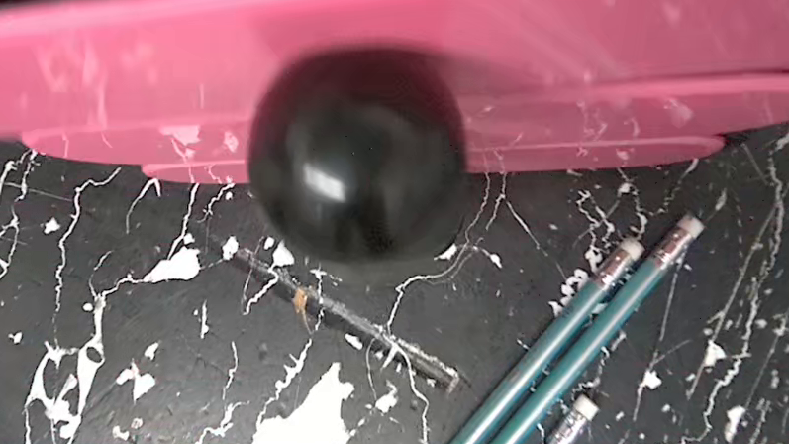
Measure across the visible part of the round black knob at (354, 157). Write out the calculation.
Physical span ≈ 2.9 cm
Opposite edges: (250, 160), (464, 154)
Span in the image = √((464 - 250)² + (160 - 154)²) = 214 px
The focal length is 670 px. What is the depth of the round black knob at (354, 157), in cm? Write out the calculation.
Distance = focal length · physical span / span in the image = 670 · 2.9 / 214 = 9.1 cm
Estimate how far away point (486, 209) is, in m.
0.24
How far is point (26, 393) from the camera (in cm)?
25.8
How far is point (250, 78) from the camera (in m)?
0.10
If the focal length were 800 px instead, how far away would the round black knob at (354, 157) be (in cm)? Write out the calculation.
Distance = focal length · physical span / span in the image = 800 · 2.9 / 214 = 10.8 cm
